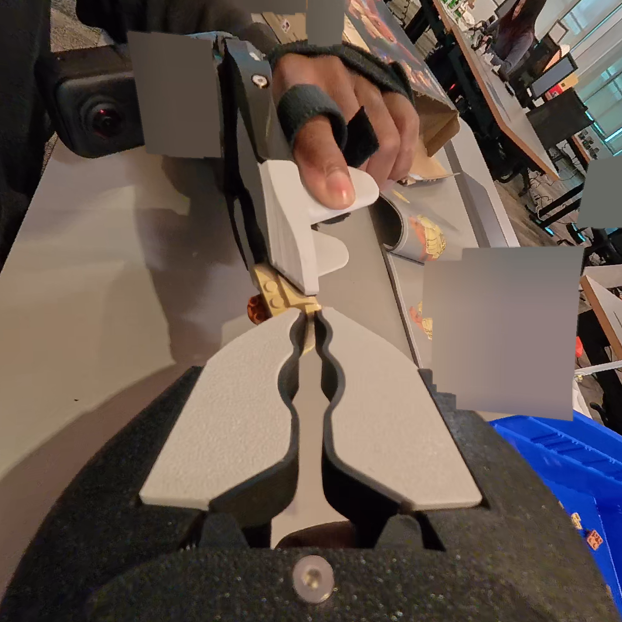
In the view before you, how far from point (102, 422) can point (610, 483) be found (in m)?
0.512

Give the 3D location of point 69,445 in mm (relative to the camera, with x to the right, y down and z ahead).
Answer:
(-118, 66, 166)

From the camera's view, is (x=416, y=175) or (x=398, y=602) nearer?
(x=398, y=602)

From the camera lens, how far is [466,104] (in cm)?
300.5

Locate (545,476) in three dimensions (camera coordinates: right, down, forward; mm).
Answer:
(264, 188, 380)

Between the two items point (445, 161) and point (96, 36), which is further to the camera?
point (445, 161)

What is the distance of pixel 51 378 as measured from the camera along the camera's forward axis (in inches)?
6.93

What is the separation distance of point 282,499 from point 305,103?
0.513 feet

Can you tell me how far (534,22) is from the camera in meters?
3.021

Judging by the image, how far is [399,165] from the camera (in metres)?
0.218

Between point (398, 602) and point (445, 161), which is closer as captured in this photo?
point (398, 602)

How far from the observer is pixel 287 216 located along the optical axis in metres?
0.144

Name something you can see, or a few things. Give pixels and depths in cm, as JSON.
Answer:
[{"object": "blue bin", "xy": [617, 530], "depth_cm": 40.0}, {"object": "instruction booklet", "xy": [414, 231], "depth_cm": 40.8}, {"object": "box", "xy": [368, 9], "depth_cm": 57.2}]

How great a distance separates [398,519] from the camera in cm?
5.8

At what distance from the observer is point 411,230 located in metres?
0.405

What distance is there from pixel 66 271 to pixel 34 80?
0.321ft

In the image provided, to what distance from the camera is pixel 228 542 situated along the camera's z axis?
5.4cm

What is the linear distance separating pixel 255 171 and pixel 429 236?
0.315 metres
